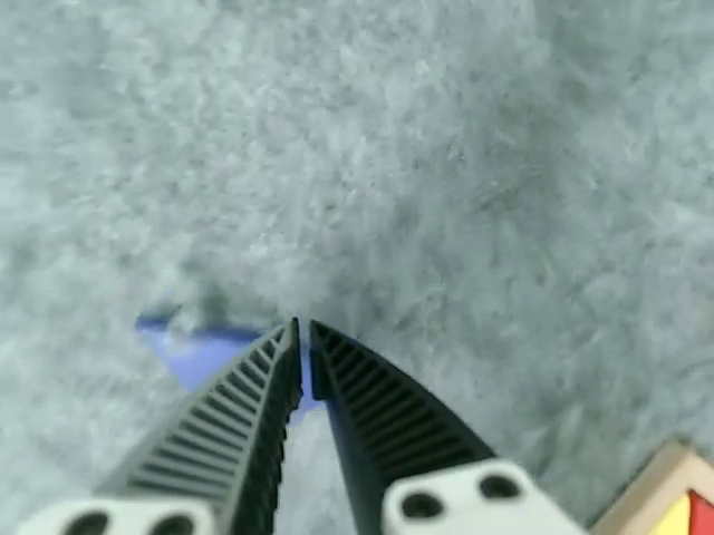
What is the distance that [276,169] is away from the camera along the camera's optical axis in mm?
136

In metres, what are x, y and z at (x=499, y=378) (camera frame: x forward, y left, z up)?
(0.160, -0.046, -0.035)

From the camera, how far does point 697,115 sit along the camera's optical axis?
0.488 ft

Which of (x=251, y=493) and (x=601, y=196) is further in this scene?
(x=601, y=196)

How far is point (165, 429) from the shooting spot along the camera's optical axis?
8.9cm

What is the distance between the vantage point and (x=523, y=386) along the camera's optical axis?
162mm

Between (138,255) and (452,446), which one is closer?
(452,446)

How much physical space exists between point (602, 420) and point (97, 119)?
17.7 centimetres

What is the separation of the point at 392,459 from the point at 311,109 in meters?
0.091

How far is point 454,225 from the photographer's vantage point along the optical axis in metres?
0.146

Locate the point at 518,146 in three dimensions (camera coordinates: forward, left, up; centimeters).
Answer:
(14.3, -4.6, 3.5)

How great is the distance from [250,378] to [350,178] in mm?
62

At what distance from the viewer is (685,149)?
5.93 inches

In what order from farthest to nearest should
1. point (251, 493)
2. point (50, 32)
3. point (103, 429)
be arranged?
point (103, 429) > point (50, 32) > point (251, 493)

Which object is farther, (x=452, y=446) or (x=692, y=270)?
(x=692, y=270)

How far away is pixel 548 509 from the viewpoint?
70mm

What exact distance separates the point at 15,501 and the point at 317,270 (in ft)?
0.378

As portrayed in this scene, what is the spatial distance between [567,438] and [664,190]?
8.5 cm

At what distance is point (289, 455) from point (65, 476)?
67 millimetres

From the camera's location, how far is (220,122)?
5.17 inches

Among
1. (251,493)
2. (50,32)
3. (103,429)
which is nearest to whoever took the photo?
(251,493)

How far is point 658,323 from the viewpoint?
163 mm

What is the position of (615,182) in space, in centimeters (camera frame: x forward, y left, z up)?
(15.0, -7.7, 2.6)
